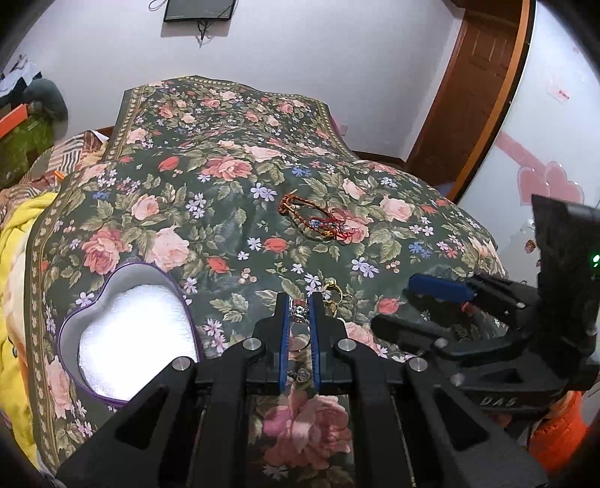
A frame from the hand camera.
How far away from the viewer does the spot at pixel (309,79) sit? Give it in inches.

Around 52.1 inches.

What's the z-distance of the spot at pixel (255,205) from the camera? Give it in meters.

0.237 meters.

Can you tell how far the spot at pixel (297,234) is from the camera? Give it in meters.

The depth is 0.244 meters.

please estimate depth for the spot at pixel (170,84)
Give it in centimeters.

I'd say 51.1 centimeters.

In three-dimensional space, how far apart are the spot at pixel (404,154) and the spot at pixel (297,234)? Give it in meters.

Estimated: 2.413 meters.

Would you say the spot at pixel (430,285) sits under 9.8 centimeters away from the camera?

no

